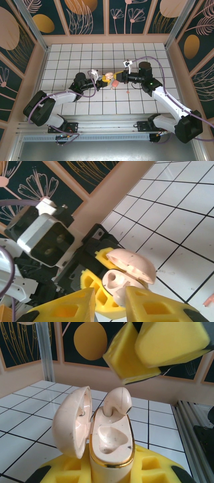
how far away is the tiled table at x=197, y=222 from the camera in this shot
Give it in mm. Return JSON.
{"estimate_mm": 384}

Estimate the distance between the camera and the spot at pixel x=132, y=315. Give it in mm. Return JSON.
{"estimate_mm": 70}

Estimate how far from the lens the spot at pixel x=122, y=213 is. Give it in mm. Return JSON.
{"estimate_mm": 645}

